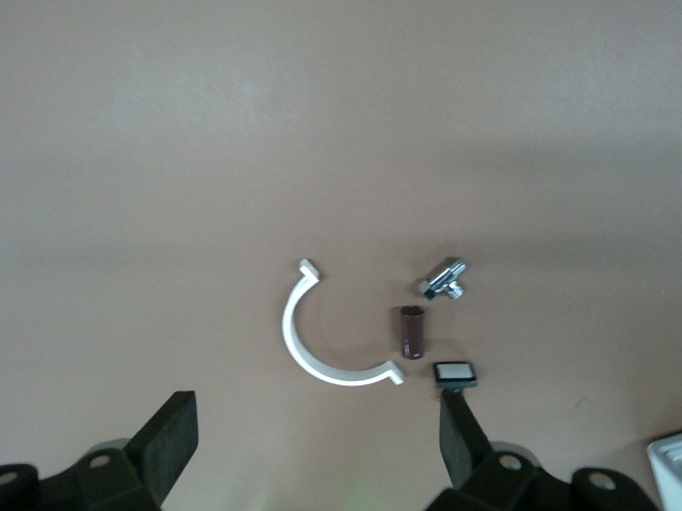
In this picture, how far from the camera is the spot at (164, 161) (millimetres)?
477 millimetres.
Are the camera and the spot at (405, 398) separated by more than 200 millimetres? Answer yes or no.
Yes.
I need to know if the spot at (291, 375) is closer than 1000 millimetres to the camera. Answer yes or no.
Yes.
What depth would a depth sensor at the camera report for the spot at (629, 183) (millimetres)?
456 millimetres.
